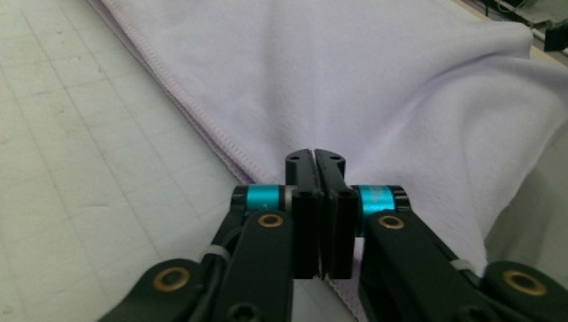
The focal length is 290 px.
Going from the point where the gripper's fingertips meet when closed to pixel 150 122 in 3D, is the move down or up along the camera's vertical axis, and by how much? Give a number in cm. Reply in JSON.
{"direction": "up", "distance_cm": 2.7}

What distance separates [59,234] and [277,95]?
4.70 inches

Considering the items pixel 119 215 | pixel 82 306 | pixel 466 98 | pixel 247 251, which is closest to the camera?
pixel 247 251

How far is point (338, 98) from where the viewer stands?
18.5 centimetres

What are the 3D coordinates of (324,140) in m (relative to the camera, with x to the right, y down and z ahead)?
(0.022, -0.011, 0.160)

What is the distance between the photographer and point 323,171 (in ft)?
0.304

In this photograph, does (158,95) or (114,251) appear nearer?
(114,251)

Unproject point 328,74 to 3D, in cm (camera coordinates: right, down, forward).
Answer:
(3.0, -5.9, 19.7)

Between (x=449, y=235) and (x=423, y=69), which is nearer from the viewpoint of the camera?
(x=449, y=235)

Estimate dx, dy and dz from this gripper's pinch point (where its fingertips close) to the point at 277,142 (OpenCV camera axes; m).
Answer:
(-0.013, -0.017, 0.034)

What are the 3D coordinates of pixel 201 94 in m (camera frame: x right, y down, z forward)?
(-0.046, -0.037, 0.162)

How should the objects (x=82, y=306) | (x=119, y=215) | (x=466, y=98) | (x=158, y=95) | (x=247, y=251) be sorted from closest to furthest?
(x=247, y=251) < (x=82, y=306) < (x=119, y=215) < (x=158, y=95) < (x=466, y=98)

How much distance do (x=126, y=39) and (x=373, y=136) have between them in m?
0.161

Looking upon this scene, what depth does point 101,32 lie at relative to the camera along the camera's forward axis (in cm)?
17.8

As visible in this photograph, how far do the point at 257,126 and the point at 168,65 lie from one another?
0.066m

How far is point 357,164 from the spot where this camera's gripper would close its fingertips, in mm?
52

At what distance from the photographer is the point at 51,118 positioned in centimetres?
13.4

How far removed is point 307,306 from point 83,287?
0.080 metres

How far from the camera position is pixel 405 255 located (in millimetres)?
60

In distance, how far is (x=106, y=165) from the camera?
5.01 inches

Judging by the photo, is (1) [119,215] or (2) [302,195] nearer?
(2) [302,195]

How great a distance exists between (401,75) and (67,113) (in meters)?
0.205

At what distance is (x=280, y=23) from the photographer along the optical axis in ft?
0.680

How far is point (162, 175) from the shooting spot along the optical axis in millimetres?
132

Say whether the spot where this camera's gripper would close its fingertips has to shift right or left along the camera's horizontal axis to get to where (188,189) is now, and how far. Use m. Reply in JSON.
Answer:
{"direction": "left", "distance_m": 0.053}

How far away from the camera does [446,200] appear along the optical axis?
13.4cm

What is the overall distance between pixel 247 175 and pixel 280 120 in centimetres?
4.4
